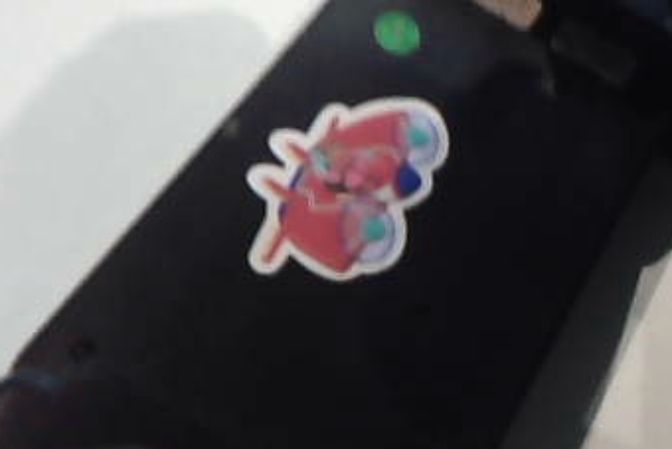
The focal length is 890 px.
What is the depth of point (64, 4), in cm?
21.0
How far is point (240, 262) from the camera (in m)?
0.169
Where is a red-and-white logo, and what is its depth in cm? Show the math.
Position in the image: (344, 188)
Endpoints: (256, 192), (432, 188)
Span in pixels = sqrt((432 - 256)**2 + (192 - 188)**2) = 176 px
Real span ~ 3.5 cm
Distance = focal length * real span / span in pixels = 890 * 3.5 / 176 = 17.7 cm
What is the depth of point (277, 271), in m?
0.169
